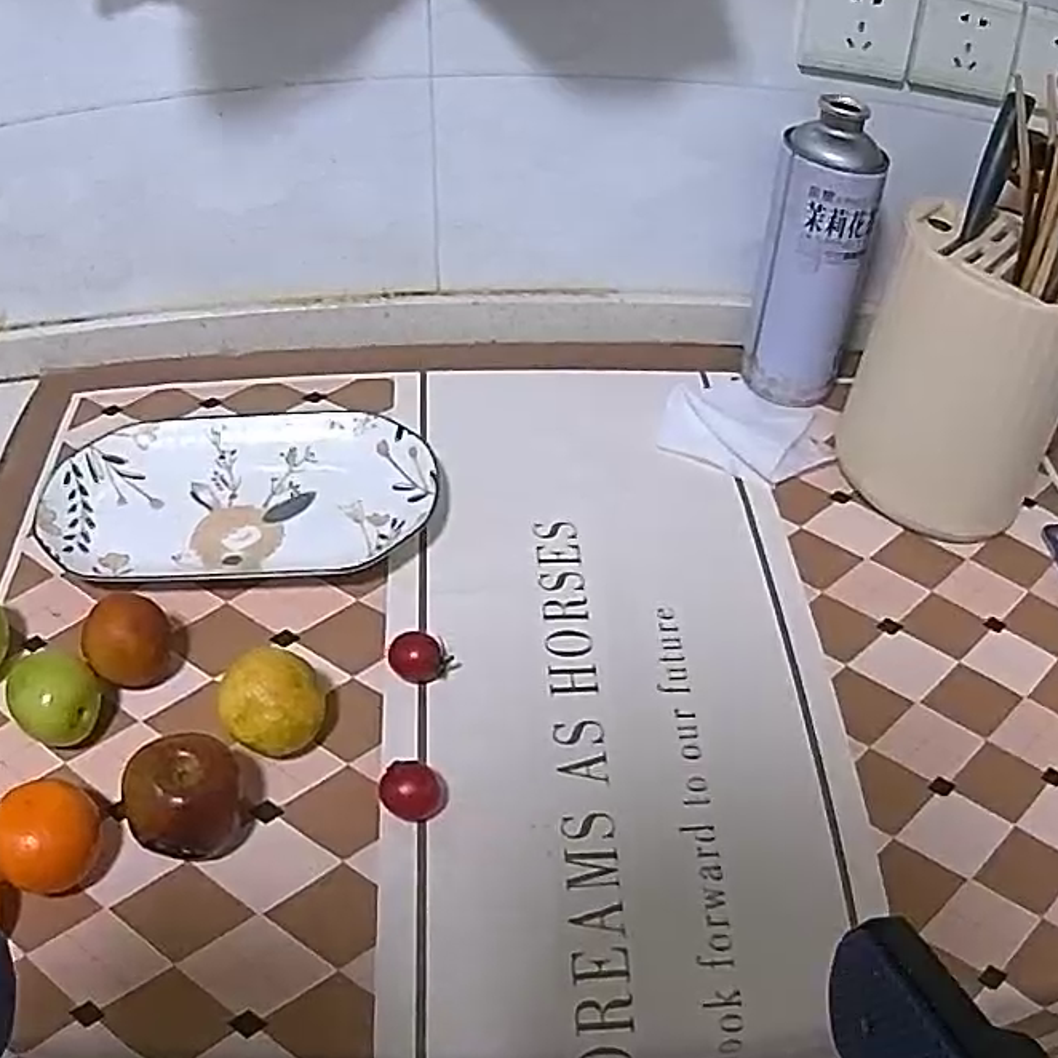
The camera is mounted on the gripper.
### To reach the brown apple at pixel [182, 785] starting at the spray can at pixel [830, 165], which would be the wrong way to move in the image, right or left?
Right.

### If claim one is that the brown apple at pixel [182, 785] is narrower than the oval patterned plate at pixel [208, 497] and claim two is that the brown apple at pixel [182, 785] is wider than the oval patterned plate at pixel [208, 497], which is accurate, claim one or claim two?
Claim one.

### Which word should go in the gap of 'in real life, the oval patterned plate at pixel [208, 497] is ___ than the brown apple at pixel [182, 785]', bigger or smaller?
Bigger.

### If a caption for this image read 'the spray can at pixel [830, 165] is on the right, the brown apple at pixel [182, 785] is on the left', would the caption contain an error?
No.

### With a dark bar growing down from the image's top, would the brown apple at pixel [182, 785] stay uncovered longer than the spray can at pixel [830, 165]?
Yes.

